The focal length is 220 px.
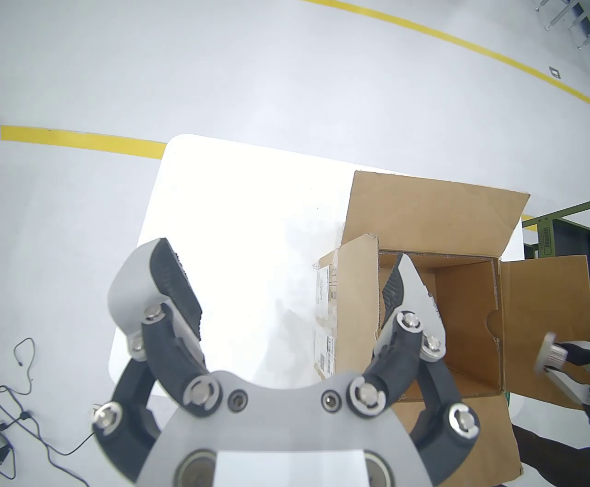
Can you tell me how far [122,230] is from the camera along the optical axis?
1.106 m

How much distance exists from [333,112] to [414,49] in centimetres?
93.0

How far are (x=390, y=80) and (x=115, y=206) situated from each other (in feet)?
6.203

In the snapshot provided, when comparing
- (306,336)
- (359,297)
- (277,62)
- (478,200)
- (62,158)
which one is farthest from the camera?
(277,62)

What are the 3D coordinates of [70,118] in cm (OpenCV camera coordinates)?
(-127.7, -75.8, 119.0)

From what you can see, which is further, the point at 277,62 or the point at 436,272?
the point at 277,62

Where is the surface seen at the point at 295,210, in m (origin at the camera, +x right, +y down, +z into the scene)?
(0.020, -0.089, 0.537)

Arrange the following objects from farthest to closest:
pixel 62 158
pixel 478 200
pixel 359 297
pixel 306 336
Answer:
pixel 62 158
pixel 306 336
pixel 478 200
pixel 359 297

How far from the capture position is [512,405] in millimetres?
491

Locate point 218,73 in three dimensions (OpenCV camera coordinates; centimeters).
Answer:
(-42.9, -109.1, 133.3)

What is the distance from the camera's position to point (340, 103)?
138.0 centimetres

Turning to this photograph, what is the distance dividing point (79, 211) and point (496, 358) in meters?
1.686

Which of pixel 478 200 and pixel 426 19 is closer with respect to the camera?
pixel 478 200

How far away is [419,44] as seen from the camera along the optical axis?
1539mm

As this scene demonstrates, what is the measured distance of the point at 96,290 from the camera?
1.036 m

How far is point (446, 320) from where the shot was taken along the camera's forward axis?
48.3cm

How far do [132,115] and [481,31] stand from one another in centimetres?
285.4

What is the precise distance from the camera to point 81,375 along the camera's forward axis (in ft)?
3.105

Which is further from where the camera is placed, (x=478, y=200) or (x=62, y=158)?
(x=62, y=158)

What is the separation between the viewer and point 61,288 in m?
1.019

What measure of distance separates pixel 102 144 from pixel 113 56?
656 millimetres

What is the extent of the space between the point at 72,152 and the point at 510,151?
2.842m

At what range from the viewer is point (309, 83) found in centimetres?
138.4
